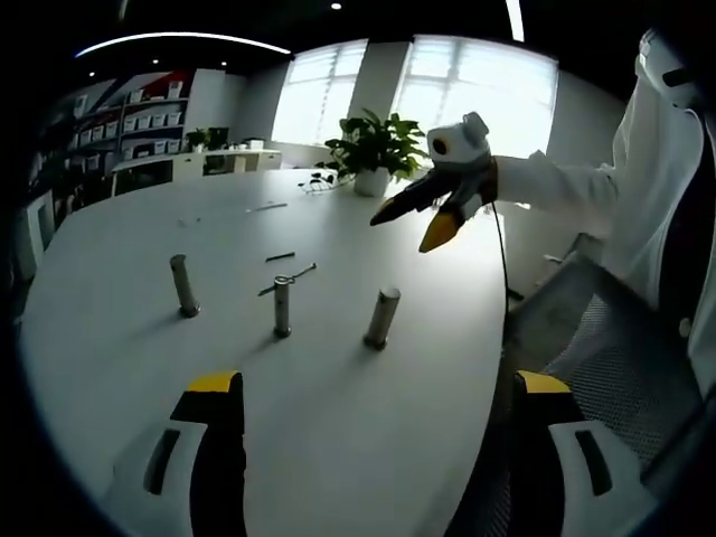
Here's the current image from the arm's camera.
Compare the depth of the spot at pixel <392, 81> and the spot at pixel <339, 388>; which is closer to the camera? the spot at pixel <339, 388>
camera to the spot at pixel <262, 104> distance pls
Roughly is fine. approx. 3.3 m
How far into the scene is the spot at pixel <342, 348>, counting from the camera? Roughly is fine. approx. 0.2 m
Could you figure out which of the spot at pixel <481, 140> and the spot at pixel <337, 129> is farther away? the spot at pixel <337, 129>
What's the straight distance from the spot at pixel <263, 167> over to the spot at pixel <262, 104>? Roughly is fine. approx. 2.0 m
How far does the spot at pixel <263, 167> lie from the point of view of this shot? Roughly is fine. approx. 2.7 m
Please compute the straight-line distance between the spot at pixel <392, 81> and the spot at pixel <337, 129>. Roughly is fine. approx. 1.0 m
